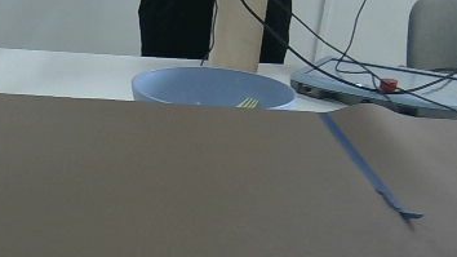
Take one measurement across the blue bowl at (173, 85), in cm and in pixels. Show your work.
True span ≈ 19.4 cm
Edges: (132, 81), (293, 91)
Span in the image = √((293 − 132)² + (91 − 81)²) = 161 px
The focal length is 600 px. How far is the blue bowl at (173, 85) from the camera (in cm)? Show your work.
Distance = focal length × true span / span in the image = 600 × 19.4 / 161 = 72.3 cm
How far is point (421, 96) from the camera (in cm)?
98.7
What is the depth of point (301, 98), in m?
1.042
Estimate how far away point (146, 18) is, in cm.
158.8
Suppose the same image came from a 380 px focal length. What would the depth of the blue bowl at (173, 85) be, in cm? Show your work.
Distance = focal length × true span / span in the image = 380 × 19.4 / 161 = 45.8 cm
